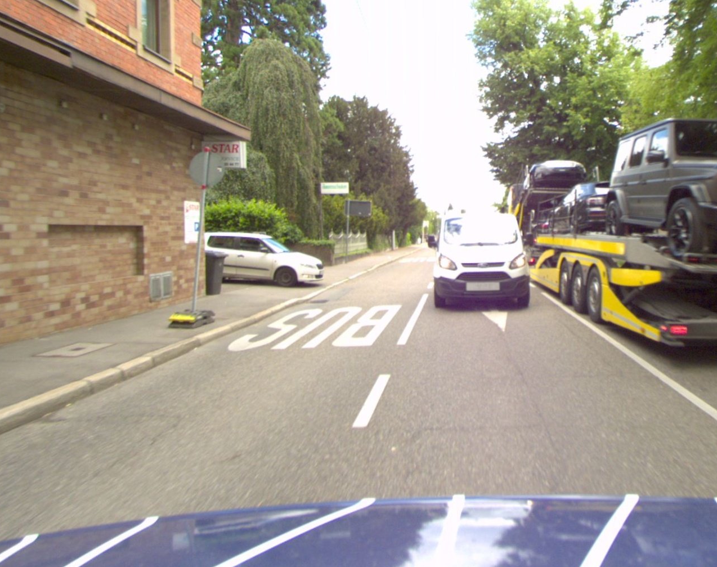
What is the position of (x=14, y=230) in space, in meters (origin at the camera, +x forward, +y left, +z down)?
(7.72, 4.33, -0.74)

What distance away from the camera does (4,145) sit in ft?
24.7

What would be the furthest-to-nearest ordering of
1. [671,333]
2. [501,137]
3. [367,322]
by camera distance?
[501,137] → [367,322] → [671,333]

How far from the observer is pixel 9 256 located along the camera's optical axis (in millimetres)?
7686

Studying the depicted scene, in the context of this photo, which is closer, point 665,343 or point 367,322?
point 665,343

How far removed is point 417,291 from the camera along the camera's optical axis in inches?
583

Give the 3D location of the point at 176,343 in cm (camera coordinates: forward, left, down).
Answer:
(839, 253, 86)

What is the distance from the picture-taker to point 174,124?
10224mm

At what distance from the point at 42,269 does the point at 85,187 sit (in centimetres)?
145

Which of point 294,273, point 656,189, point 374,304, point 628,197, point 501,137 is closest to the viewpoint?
point 656,189

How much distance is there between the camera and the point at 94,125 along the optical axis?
9.03 meters

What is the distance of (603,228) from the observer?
9.45 metres

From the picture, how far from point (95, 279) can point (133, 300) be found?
2.87ft

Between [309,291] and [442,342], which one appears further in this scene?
[309,291]

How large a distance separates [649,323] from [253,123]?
19.2m

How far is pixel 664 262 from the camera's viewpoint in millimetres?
5218

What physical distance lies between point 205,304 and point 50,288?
415cm

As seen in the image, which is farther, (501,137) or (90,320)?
(501,137)

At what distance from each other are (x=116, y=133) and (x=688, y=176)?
29.6ft

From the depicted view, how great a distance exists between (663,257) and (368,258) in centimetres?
2652

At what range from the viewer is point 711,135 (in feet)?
22.4

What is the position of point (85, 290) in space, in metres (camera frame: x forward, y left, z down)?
(9.25, 4.16, 0.06)

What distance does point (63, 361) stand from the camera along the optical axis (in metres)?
7.59
